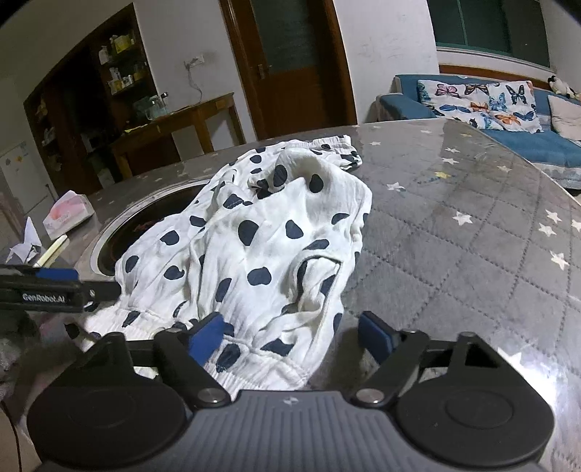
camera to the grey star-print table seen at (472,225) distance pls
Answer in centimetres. 21.2 centimetres
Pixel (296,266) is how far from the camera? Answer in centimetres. 18.3 centimetres
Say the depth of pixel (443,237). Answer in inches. 8.3 inches
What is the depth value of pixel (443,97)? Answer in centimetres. 149.1 centimetres
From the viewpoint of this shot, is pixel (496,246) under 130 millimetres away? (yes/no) no
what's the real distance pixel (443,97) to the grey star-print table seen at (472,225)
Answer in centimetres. 193.7 centimetres
